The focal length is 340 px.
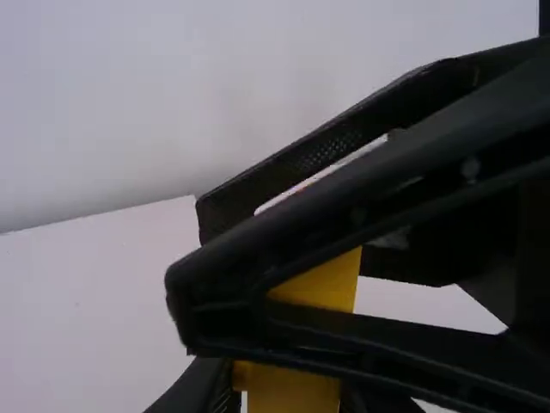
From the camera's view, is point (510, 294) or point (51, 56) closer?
point (510, 294)

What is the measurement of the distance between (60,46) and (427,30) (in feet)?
1.43

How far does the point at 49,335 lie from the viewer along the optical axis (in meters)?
0.28

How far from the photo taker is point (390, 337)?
0.189 ft

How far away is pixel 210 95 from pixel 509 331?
14.64 inches

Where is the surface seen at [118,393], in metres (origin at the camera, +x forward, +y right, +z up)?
(0.251, -0.124, -0.139)

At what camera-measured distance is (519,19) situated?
514 mm

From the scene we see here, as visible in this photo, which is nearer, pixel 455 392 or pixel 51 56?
pixel 455 392

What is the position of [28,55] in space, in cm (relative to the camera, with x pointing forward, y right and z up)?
(28.7, -21.9, 13.3)

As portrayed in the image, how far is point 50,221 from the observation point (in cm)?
38.9

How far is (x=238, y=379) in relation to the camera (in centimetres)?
7.4

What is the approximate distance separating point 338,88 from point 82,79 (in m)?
0.30

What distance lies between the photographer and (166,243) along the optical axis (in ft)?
1.19

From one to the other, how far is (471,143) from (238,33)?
36.0 centimetres

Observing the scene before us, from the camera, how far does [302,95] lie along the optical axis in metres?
0.43

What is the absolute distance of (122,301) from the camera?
12.10 inches

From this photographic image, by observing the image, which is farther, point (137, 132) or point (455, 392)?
point (137, 132)
